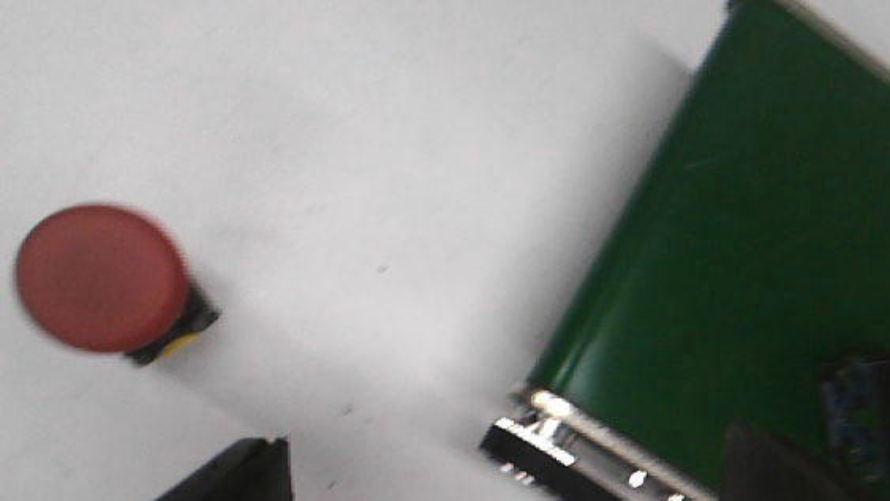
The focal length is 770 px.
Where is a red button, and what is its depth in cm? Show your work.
Pixel: (100, 274)
Edge pixels: (78, 347), (124, 209)
Size in pixels = √((124 − 78)² + (347 − 209)²) = 145 px
Real size ≈ 3.5 cm
Depth = focal length × real size / size in pixels = 770 × 3.5 / 145 = 18.6 cm
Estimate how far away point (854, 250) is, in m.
0.25
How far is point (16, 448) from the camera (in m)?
0.25
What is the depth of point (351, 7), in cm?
28.7
